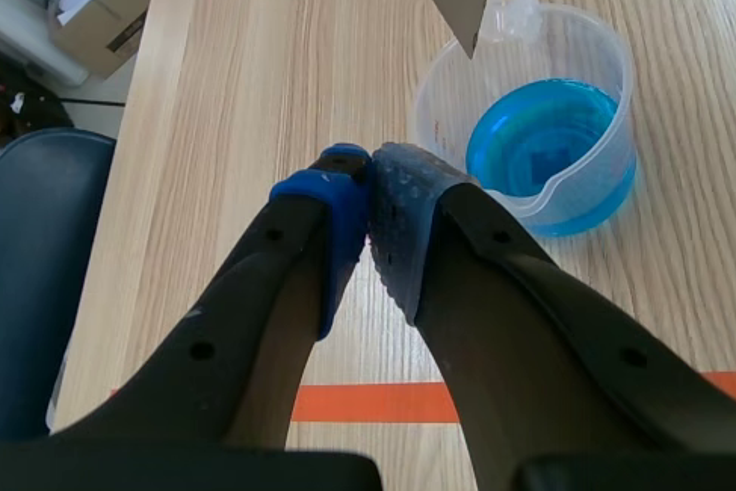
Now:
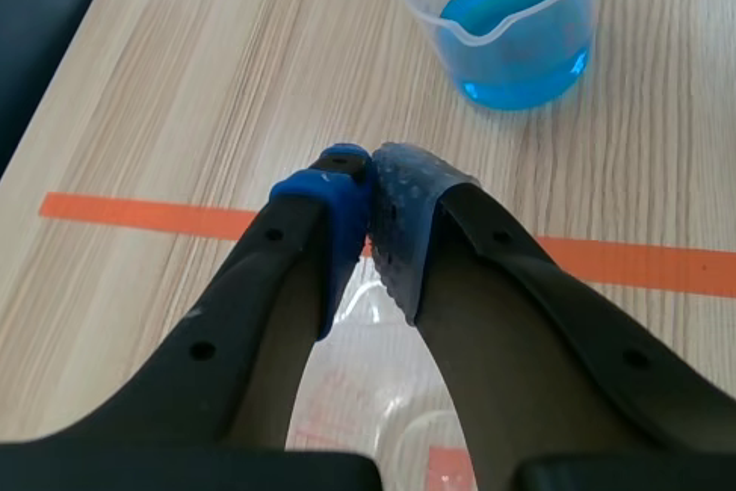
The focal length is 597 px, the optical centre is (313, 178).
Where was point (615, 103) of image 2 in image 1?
[677, 206]
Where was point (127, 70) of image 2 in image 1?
[160, 243]
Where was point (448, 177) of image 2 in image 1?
on the gripper
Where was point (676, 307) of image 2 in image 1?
out of view
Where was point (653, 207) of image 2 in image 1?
out of view
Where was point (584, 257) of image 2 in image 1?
hidden
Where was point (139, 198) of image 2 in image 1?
hidden
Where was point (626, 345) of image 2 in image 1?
on the gripper
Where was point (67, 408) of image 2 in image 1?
out of view
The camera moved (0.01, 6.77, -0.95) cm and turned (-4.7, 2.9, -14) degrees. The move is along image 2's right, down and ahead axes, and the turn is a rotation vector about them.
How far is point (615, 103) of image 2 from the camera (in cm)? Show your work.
In image 1: (677, 206)
Lens distortion: small
Without the rotation = (677, 206) rotated by (4.7, -2.9, 14) degrees = (624, 238)
Disparity in y = 238 - 103 = 135 px
Pixels from centre = 238 - 178 = 60 px
Depth = (focal length * move down - pixels from centre * move ahead) / disparity = (597 * 6.77 - 60 * (-0.95)) / 135 = (4041.69 - (-57)) / 135 = 4098.69 / 135 = 30.4 cm
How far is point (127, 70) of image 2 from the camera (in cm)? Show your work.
In image 1: (160, 243)
Lens distortion: small
Without the rotation = (160, 243) rotated by (4.7, -2.9, 14) degrees = (123, 152)
Disparity in y = 152 - 70 = 82 px
Pixels from centre = 152 - 178 = -26 px
Depth = (focal length * move down - pixels from centre * move ahead) / disparity = (597 * 6.77 - (-26) * (-0.95)) / 82 = (4041.69 - 24.7) / 82 = 4016.99 / 82 = 49.0 cm
